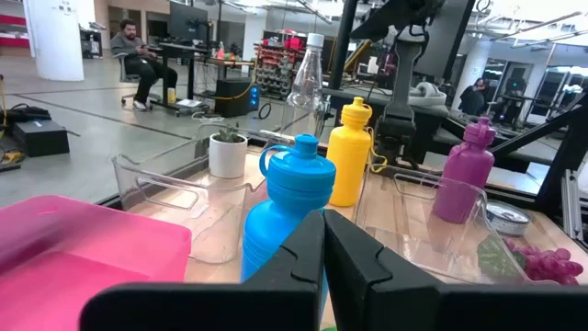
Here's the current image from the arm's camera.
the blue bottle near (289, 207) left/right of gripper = left
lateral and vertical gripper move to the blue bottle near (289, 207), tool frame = left by 1 cm, down by 3 cm
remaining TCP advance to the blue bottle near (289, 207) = 8 cm
